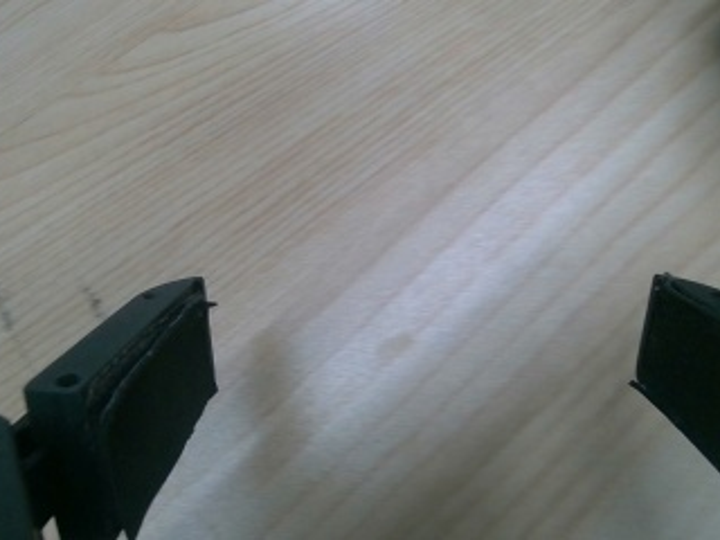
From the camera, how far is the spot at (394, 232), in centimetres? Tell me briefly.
Approximately 12.8 centimetres.
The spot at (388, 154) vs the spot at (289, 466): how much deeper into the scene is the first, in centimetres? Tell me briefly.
The gap is 2.3 centimetres.
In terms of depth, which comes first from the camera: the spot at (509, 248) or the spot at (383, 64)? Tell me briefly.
Going with the spot at (509, 248).
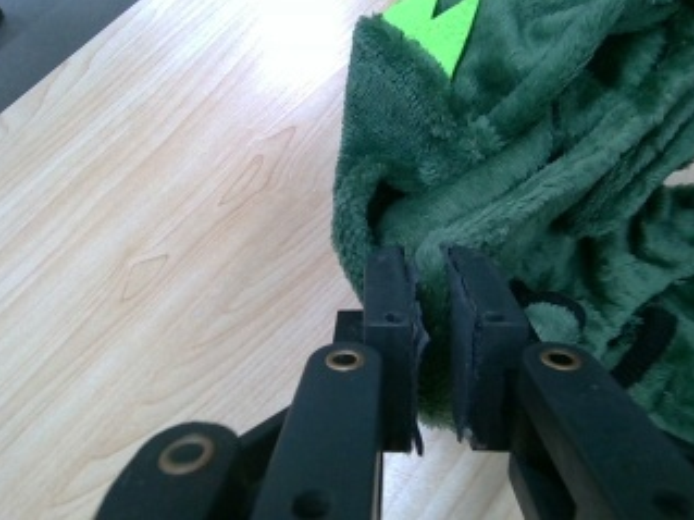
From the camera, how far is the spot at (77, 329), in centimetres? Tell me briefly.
Approximately 24.4 centimetres.
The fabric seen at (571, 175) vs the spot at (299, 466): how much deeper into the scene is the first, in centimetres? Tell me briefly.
The gap is 5.0 centimetres.
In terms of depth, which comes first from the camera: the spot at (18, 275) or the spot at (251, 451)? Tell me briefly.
Going with the spot at (251, 451).
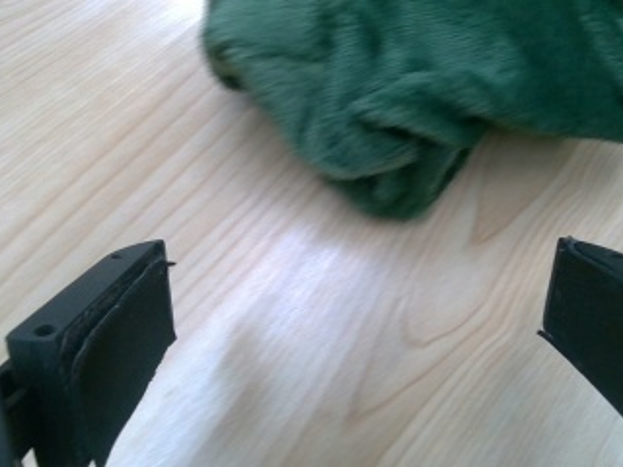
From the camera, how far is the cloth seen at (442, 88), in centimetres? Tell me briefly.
Approximately 11.3 centimetres.
